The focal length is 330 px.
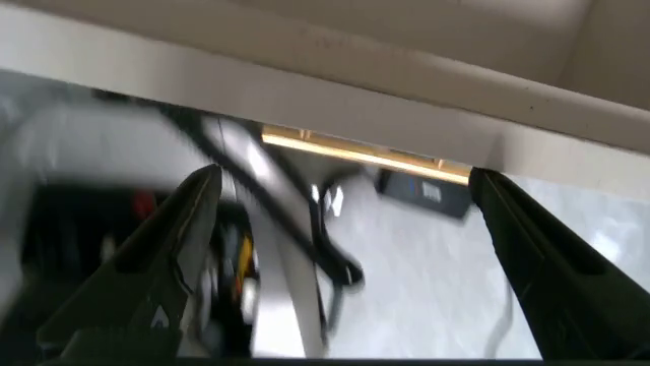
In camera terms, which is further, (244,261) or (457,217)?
(457,217)

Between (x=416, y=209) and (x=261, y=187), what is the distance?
1.241 feet

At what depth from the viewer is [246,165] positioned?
431 mm

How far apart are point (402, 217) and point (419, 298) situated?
0.220 meters

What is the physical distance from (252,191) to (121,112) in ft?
0.636

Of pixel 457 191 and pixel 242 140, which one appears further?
pixel 457 191

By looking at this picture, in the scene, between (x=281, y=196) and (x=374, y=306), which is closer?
(x=281, y=196)

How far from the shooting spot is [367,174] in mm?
672

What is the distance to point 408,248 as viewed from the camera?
0.736 m

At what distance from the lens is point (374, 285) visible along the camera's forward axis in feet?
2.473

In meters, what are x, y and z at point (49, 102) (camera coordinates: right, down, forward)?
(-0.351, -0.101, 0.420)

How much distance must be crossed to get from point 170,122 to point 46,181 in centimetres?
19.5

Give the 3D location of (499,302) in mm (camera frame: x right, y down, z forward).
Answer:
(432, 300, 817)

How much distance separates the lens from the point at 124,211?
1.499 feet

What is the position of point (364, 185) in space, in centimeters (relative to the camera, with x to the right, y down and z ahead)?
(8.1, 0.9, 67.6)

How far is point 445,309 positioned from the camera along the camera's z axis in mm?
795

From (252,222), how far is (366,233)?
0.330m

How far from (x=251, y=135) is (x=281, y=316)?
261 millimetres

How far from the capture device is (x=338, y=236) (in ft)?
2.342

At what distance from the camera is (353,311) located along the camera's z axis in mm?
770

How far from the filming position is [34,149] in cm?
43.1
